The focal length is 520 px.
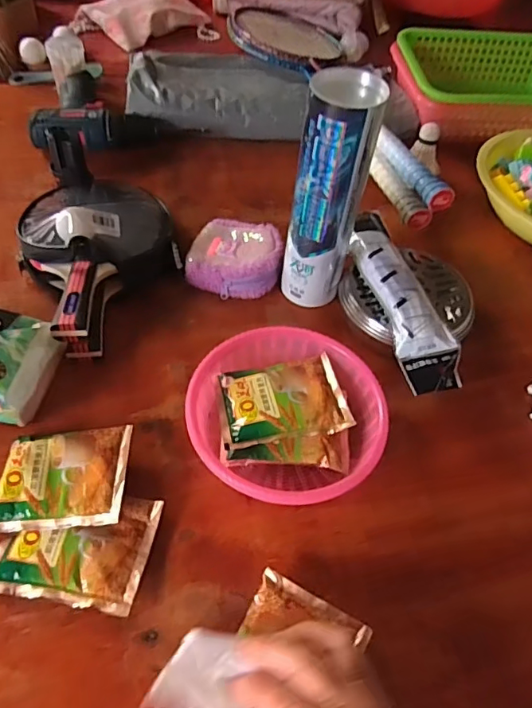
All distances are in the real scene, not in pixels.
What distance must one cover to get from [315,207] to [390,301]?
0.12 m

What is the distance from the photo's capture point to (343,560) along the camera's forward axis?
1.373ft

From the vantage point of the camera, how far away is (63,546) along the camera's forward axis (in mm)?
396

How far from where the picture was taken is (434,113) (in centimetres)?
77.7

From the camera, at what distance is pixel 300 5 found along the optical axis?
989 mm

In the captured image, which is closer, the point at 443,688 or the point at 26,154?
the point at 443,688

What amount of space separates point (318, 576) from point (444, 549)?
112 mm

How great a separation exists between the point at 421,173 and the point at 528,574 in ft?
1.45

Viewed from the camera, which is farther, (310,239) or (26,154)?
(26,154)

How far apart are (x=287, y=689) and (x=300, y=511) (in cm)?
14.4

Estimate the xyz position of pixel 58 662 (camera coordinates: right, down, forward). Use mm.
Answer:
(-146, 217, 365)

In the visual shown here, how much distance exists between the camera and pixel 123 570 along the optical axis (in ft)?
1.28

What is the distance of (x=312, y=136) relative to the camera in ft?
1.43

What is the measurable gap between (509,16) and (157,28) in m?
1.07

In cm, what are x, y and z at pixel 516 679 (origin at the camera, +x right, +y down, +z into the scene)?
(18.5, 24.1, 38.3)

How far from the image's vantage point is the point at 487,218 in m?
0.69

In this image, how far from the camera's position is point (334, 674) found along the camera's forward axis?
12.42 inches

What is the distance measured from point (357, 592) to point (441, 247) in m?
0.46

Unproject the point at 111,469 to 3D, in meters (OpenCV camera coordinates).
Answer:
(-0.126, 0.095, 0.423)

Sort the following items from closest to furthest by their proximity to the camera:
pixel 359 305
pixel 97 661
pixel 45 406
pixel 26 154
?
pixel 97 661 → pixel 45 406 → pixel 359 305 → pixel 26 154

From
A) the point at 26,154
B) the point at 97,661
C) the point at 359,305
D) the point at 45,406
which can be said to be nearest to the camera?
the point at 97,661

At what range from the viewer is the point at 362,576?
414 millimetres

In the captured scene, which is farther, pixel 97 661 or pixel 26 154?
pixel 26 154
